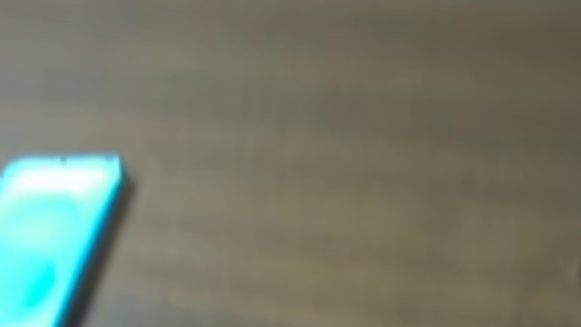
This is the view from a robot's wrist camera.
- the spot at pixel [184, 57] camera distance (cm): 48
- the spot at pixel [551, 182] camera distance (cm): 33
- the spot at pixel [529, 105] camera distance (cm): 40
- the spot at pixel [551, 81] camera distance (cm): 42
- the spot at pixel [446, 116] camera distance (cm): 39
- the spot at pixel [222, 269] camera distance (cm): 30
